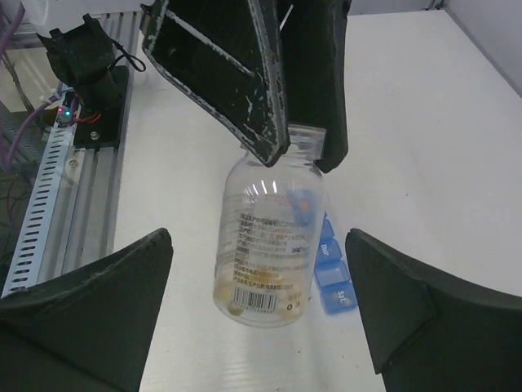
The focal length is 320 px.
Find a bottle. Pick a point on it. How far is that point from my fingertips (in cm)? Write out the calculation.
Where the fingertips would meet: pixel (259, 236), depth ≈ 14.9 cm
Bottle: pixel (272, 212), depth ≈ 13.9 cm
Forward = object depth − fingertip depth = 13.9 − 14.9 = -1.0 cm
Right of the fingertips ≈ 0.6 cm
Down from the fingertips ≈ -1.1 cm
Straight-line distance = √(forward² + right² + down²) = √((-1.0)² + 0.6² + (-1.1)²) = 1.6 cm
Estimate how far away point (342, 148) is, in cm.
15.3
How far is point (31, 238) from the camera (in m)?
0.42
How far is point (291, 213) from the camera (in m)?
0.14
